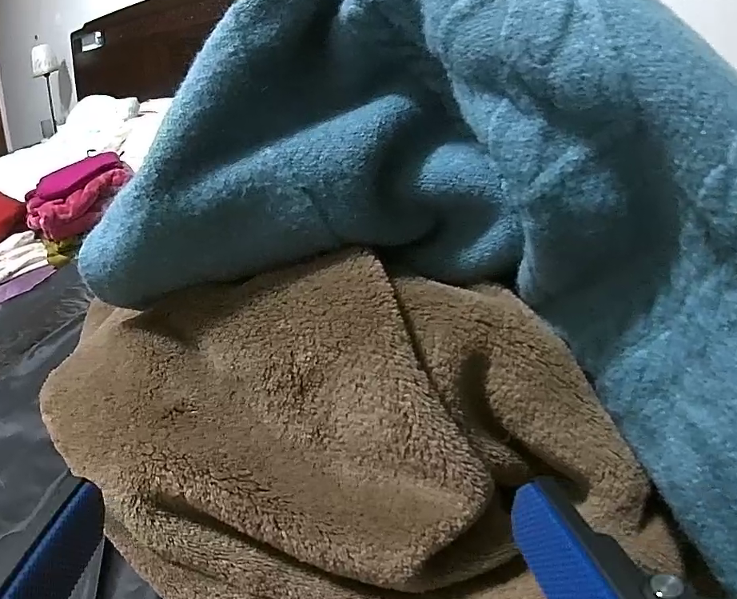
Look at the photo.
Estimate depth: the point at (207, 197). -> 150 mm
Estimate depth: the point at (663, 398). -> 132 mm
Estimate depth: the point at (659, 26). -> 88 mm
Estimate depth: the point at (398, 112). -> 164 mm
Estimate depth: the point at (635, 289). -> 132 mm
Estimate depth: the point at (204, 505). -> 136 mm
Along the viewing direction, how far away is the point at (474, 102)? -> 131 mm
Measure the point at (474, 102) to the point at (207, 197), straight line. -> 87 mm
